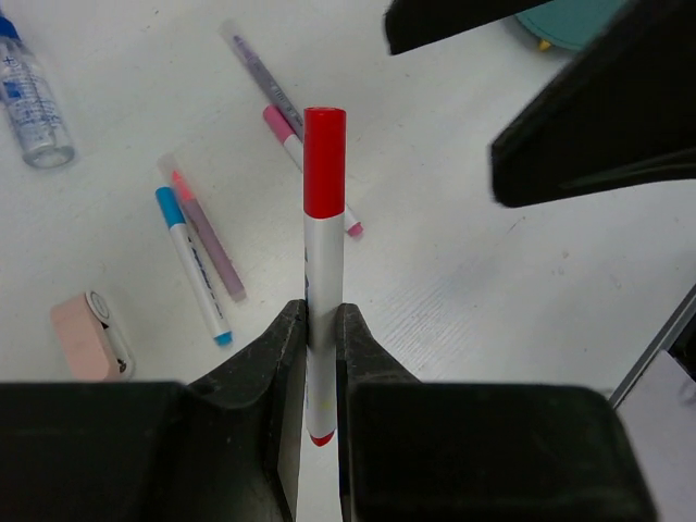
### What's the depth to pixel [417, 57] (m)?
about 0.373 m

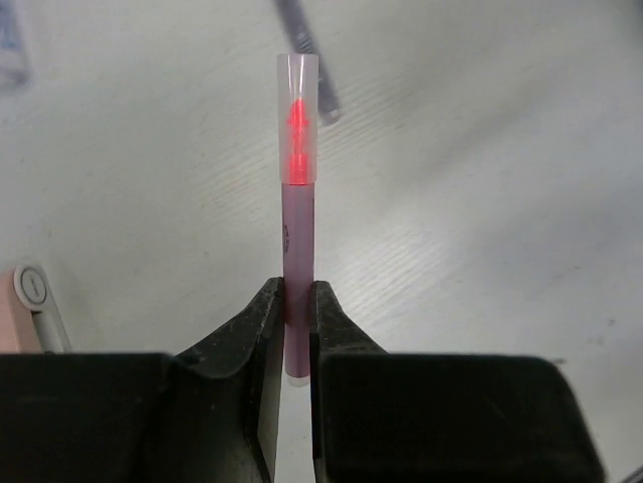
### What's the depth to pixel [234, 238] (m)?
about 0.238 m

